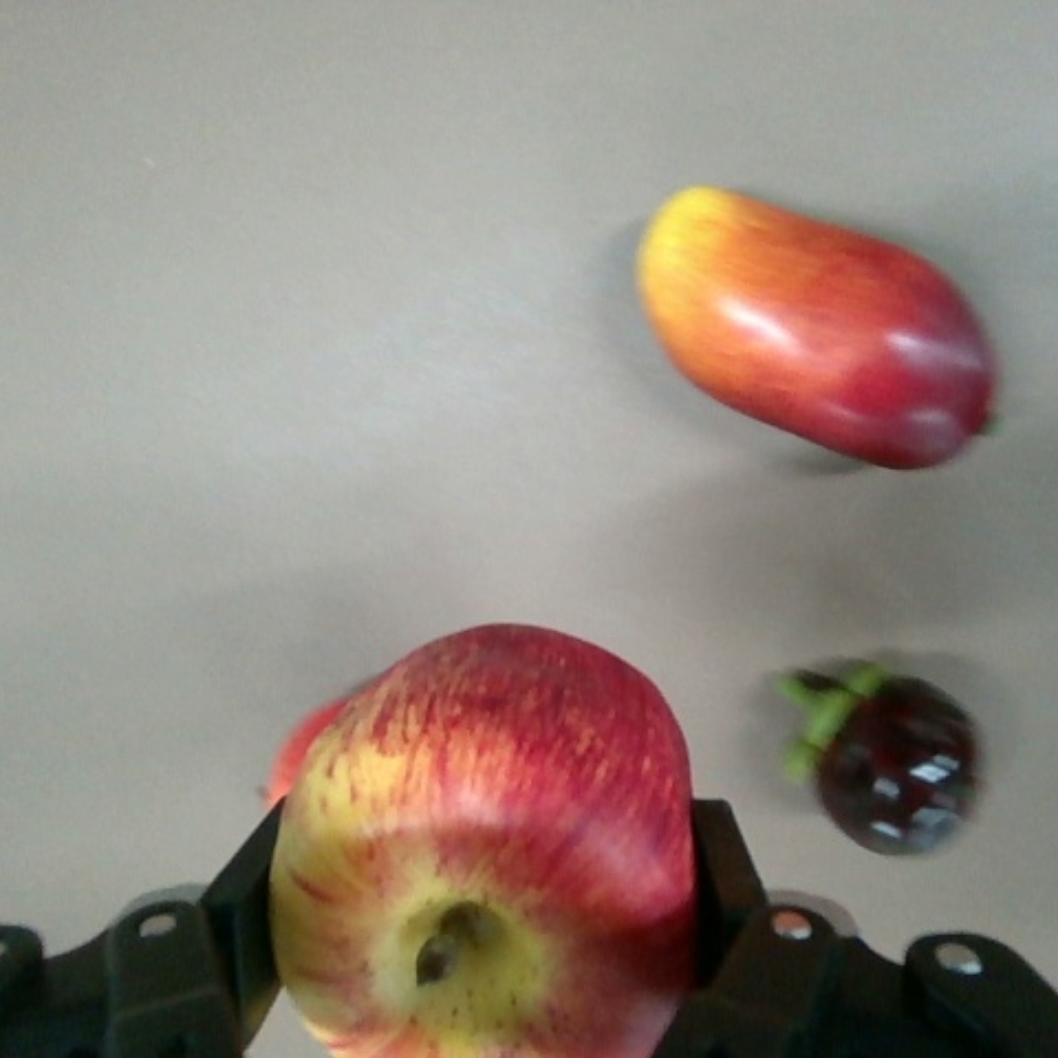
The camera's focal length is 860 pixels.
In distance from the camera, the fruit located at (805, 320) compared with the apple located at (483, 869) is farther.
The way the fruit located at (805, 320) must go, vertically in the frame, to land at the apple is down.
The side of the image the apple must move toward to reach the fruit located at (805, 320) is the right.
